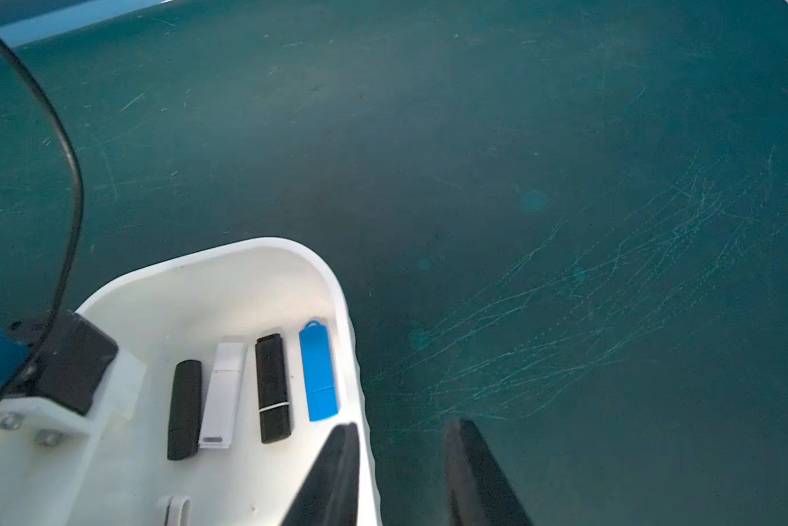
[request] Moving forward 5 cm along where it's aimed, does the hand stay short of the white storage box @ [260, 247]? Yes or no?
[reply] yes
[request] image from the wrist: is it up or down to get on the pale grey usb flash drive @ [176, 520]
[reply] down
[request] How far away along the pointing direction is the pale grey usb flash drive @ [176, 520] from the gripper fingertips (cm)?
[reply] around 6.6 cm
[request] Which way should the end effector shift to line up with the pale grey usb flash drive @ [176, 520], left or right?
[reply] left
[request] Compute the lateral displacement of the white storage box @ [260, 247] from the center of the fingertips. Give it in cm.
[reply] 7.7 cm left
